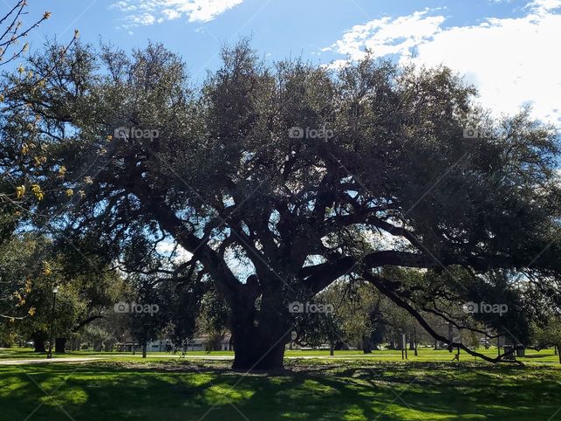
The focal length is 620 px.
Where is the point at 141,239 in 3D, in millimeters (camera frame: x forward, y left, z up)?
(22465, 4948, -1033)

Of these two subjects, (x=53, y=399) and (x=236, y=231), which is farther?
(x=236, y=231)

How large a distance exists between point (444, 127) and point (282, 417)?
1183 centimetres

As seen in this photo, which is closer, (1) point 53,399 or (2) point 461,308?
(1) point 53,399

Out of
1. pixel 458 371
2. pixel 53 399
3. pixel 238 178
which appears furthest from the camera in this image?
pixel 458 371

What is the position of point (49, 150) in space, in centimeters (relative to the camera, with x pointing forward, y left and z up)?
(1932, 711, 185)

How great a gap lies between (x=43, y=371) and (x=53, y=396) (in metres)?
4.70

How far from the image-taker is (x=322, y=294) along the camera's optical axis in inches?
1229

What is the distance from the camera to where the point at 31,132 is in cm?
745

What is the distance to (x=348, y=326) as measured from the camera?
34945 millimetres

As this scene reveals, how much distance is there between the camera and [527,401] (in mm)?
19028

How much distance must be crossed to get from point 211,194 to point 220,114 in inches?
132

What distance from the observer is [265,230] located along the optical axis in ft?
75.0

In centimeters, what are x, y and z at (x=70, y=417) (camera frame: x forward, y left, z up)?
(1425, 470, -462)

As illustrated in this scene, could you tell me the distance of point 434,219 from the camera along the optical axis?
19581 mm

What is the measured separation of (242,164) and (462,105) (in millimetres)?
8836

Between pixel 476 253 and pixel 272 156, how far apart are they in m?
7.95

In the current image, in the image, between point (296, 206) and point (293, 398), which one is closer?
point (293, 398)

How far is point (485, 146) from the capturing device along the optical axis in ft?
73.3

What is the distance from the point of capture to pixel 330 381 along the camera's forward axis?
70.2ft

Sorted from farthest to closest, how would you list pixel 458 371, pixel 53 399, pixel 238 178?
pixel 458 371 → pixel 238 178 → pixel 53 399

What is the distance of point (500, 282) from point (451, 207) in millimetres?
4241

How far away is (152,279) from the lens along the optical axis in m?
23.2
